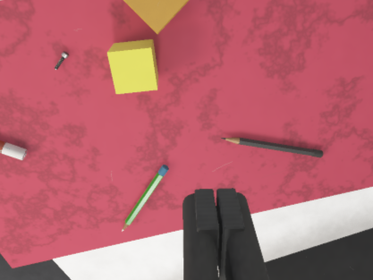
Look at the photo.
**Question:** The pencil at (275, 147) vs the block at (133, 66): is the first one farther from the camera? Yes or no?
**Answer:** Yes

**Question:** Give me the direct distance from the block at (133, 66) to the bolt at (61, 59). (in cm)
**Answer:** Around 9.0 cm

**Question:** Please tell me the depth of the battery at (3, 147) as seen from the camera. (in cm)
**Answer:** Around 38.1 cm

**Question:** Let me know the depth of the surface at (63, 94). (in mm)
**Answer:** Around 366 mm

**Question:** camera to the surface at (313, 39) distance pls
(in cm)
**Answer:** Around 35.1 cm

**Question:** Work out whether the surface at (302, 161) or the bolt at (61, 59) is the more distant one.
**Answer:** The surface at (302, 161)

